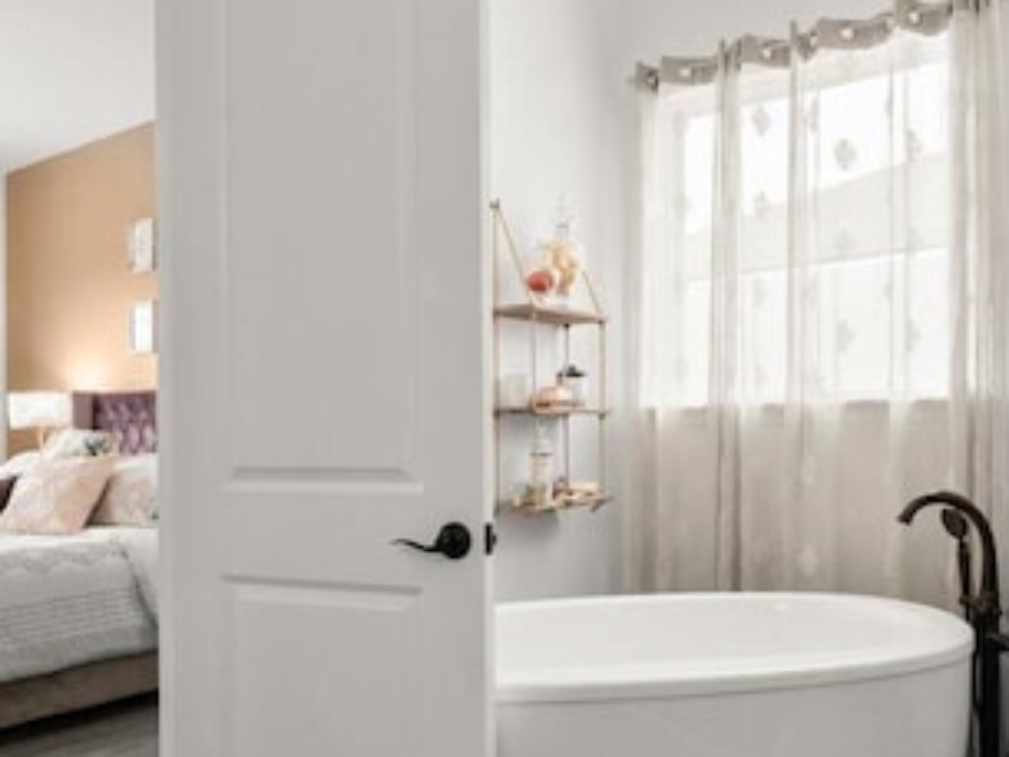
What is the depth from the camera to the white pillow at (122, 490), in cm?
443.0
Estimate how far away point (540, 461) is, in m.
3.168
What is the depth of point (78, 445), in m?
4.680
